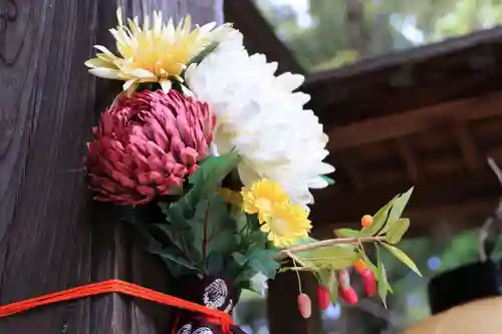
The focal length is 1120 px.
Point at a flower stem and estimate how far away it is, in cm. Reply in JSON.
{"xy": [325, 244], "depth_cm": 79.0}
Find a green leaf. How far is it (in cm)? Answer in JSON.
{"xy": [202, 186], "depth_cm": 73.9}
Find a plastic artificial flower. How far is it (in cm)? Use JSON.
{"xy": [261, 119], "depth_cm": 76.2}
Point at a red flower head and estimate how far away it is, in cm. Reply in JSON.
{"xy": [148, 145], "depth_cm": 71.3}
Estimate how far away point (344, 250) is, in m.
0.79
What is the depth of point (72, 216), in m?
0.75
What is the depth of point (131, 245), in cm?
74.4
